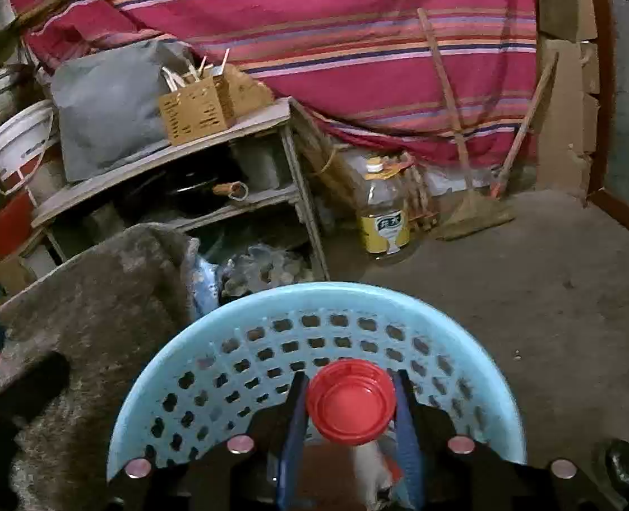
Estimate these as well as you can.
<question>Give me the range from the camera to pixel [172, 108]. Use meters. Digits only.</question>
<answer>0.716</answer>
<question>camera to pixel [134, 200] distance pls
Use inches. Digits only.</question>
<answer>37.5</answer>
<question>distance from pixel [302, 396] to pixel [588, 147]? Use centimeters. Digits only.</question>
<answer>155.1</answer>
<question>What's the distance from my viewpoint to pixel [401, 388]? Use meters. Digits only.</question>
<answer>0.104</answer>
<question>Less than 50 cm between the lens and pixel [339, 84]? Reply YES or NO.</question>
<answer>NO.</answer>
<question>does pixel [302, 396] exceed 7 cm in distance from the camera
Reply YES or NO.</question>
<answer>YES.</answer>
